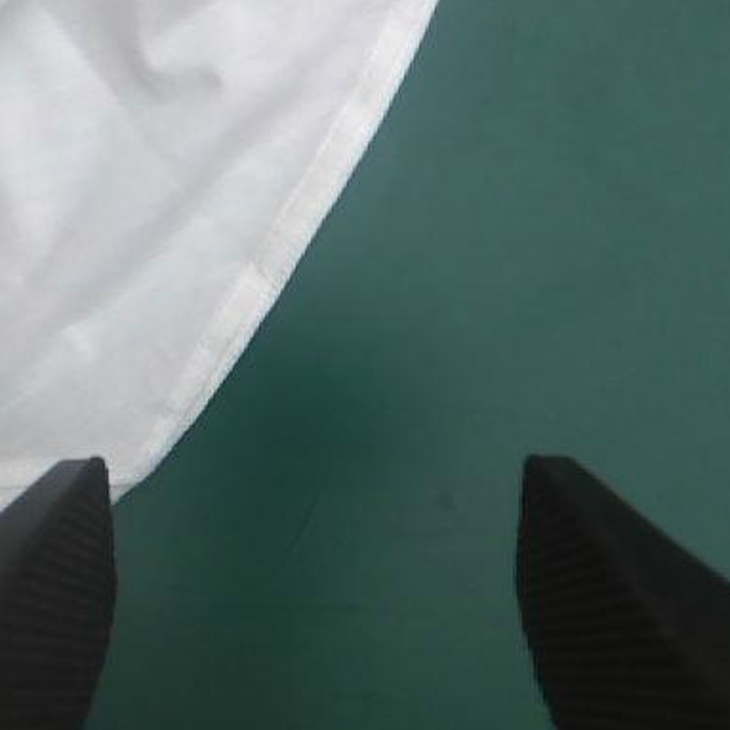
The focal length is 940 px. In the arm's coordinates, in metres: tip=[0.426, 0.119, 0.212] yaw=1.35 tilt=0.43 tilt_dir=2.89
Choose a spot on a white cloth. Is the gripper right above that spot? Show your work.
White cloth: pixel (31, 121)
Going straight down, the gripper lands at: (293, 430)
Offset right in the image ~ -0.068 m
Offset up in the image ~ 0.077 m
Image right, in the arm's axes = (cos(yaw), sin(yaw)) = (cos(1.35), sin(1.35)) = (0.219, 0.976)
Image up, in the arm's axes = (-sin(yaw), cos(yaw)) = (-0.976, 0.219)
Move = offset right * image right + offset up * image up = -0.068 * (0.219, 0.976) + 0.077 * (-0.976, 0.219) = (-0.090, -0.050) m
New position = tip + move = (0.426, 0.119) + (-0.090, -0.050) = (0.336, 0.069) m
Length of the move = sqrt((-0.090)**2 + (-0.050)**2) = 0.103 m
Lined up (within 0.02 m)? 0.103 >= 0.02, so no
